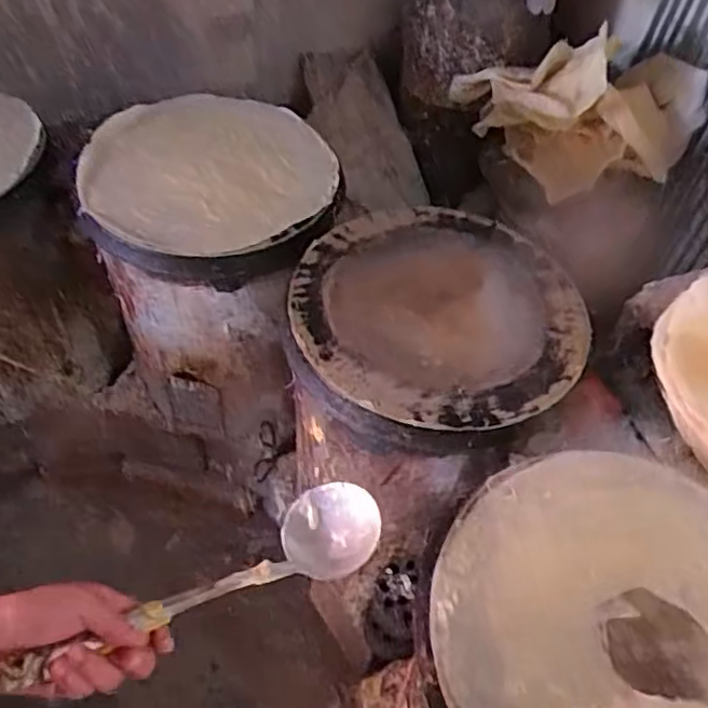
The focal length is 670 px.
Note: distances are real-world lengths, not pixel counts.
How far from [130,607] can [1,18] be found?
1.55 m

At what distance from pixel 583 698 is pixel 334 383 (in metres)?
0.40

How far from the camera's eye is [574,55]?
1553mm

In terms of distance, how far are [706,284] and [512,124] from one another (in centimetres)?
76.9

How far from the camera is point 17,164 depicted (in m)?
1.03

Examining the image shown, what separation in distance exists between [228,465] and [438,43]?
3.739 ft

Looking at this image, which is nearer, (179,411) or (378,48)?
(179,411)

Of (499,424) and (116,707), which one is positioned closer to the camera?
(499,424)

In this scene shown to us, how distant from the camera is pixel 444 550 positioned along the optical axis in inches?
25.97

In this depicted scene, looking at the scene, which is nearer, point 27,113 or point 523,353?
point 523,353

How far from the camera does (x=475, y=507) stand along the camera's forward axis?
68.8cm

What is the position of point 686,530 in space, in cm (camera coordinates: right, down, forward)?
(34.3, 18.2, 68.8)

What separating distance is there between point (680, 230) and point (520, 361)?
1.19 metres

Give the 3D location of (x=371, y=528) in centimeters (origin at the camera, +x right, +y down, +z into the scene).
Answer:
(1.7, 17.0, 65.1)

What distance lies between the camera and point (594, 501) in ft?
2.32

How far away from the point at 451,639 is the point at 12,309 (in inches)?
34.88

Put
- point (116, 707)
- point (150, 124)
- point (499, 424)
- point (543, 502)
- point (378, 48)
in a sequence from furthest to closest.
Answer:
point (378, 48), point (116, 707), point (150, 124), point (499, 424), point (543, 502)

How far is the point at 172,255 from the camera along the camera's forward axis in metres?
0.94

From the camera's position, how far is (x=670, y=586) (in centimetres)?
64.6

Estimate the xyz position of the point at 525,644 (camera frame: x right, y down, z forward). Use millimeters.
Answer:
(155, 263, 604)

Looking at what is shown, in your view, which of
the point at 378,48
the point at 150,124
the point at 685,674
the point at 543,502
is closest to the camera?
the point at 685,674

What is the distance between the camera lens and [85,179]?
3.106 feet

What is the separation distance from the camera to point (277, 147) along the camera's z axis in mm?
1094
